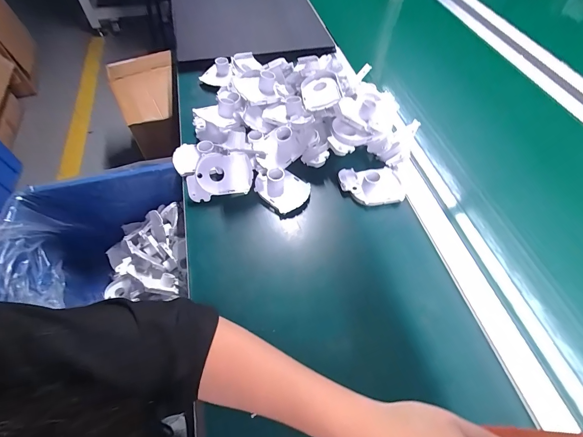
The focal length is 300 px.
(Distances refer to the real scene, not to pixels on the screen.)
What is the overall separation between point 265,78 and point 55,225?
22.64 inches

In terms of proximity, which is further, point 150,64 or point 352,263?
point 150,64

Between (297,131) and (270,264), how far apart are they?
8.30 inches

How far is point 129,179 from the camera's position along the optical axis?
691mm

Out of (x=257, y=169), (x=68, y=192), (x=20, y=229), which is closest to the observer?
(x=257, y=169)

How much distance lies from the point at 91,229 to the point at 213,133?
471mm

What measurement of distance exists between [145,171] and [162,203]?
0.090 m

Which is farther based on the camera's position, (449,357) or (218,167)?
(218,167)

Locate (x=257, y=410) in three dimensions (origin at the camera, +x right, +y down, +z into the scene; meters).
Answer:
(-0.032, 0.182, 0.283)

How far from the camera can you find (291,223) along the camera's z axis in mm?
463

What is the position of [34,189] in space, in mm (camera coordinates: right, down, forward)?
(-549, -62, 637)

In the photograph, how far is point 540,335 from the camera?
37.9 centimetres

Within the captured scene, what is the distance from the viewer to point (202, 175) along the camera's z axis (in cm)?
46.1

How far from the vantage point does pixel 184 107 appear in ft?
2.069

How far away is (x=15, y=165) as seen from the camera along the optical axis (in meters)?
1.204

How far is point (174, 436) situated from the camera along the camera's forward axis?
24.0cm

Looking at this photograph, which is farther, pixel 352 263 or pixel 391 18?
pixel 391 18

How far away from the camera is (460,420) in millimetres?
242

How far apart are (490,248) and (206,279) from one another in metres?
0.418

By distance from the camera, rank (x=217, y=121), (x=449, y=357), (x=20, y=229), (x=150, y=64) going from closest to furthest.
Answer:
1. (x=449, y=357)
2. (x=217, y=121)
3. (x=20, y=229)
4. (x=150, y=64)

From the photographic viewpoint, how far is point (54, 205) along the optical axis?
26.09 inches

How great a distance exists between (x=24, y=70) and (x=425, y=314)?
190.8 cm

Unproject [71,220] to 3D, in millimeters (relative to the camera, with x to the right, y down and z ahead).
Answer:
(-514, 5, 698)
